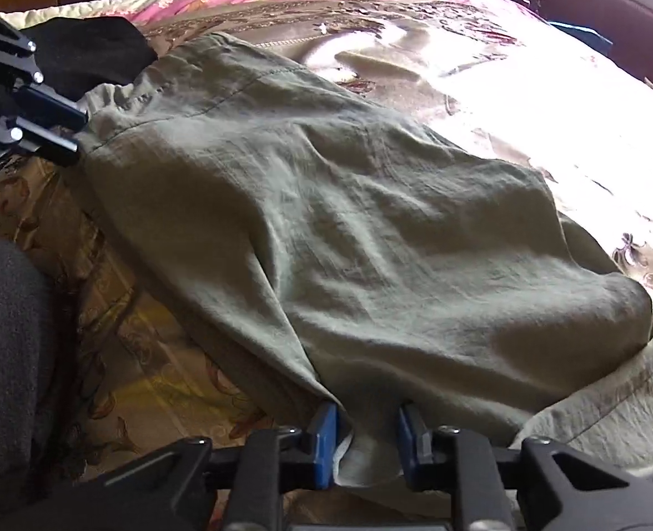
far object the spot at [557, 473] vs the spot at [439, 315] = spot at [439, 315]
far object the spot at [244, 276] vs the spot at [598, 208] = spot at [598, 208]
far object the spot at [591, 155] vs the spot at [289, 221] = spot at [591, 155]
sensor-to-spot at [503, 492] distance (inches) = 2.4
